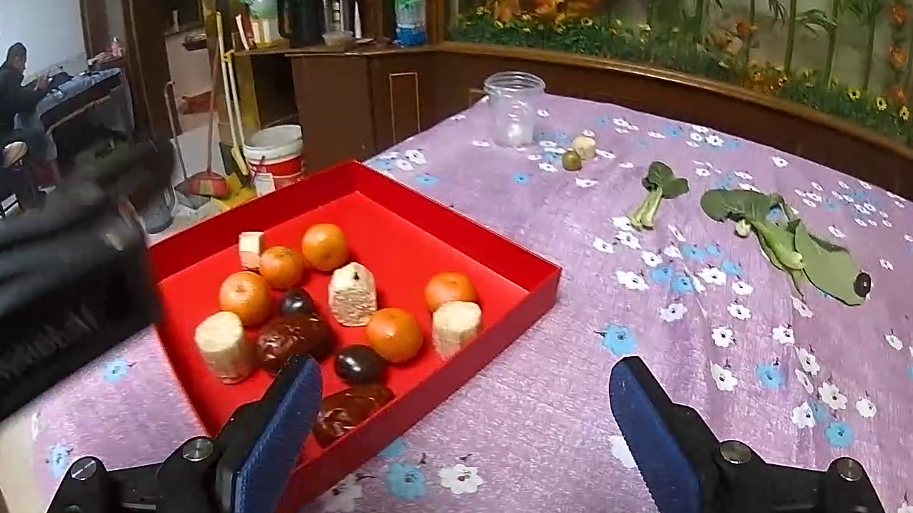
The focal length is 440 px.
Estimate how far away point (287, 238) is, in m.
0.359
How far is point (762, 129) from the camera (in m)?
1.085
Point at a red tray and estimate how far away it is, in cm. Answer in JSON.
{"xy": [400, 233], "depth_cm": 37.4}
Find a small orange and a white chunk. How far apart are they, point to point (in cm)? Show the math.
Small orange: pixel (393, 329), depth ~ 24.8 cm
White chunk: pixel (456, 323), depth ~ 24.9 cm
Offset in the image plane ~ 3.7 cm
Depth offset = 24.9 - 24.8 = 0.1 cm
Total distance = sqrt(offset in the image plane**2 + depth offset**2) = sqrt(3.7**2 + 0.1**2) = 3.7 cm
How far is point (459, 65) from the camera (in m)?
1.475
